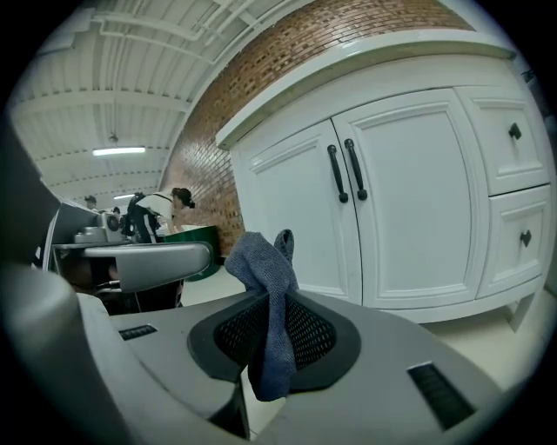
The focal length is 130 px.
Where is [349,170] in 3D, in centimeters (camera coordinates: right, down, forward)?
(14.6, -10.4, 24.1)

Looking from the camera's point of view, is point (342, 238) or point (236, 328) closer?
point (236, 328)

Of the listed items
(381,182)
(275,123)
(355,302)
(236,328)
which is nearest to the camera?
(236,328)

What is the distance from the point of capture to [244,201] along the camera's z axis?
44.0 cm

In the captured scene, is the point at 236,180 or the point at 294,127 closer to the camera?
the point at 294,127

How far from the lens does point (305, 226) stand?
0.330 meters

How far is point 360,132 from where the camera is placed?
21.0 centimetres

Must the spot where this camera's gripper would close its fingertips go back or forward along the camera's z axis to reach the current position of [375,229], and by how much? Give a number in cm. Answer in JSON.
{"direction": "forward", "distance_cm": 12.3}

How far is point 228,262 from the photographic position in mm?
109

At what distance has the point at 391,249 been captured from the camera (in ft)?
0.707

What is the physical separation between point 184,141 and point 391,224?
302.6 centimetres

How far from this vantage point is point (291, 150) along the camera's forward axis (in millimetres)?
309

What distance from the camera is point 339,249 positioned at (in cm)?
28.4

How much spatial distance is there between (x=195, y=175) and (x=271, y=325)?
89.16 inches

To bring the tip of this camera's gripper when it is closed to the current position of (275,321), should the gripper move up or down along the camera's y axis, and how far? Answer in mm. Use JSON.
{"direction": "down", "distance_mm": 29}

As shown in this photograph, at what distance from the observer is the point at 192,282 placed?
1.179 m

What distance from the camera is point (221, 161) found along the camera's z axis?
1322 mm

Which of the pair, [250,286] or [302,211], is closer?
[250,286]

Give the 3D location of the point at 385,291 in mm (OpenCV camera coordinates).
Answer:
(245, 159, 228)

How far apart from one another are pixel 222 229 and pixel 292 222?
1.370m

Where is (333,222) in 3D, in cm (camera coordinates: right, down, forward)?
(12.5, 0.1, 28.3)

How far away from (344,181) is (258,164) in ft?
0.819

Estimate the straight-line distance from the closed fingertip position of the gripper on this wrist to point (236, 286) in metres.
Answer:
1.057

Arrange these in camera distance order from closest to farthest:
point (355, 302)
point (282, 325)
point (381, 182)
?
point (282, 325) < point (381, 182) < point (355, 302)

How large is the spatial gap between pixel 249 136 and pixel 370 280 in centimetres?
52.2

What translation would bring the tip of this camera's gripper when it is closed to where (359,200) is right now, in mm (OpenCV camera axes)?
(172, -96, 132)

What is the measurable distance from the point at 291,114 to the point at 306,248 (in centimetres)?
35.5
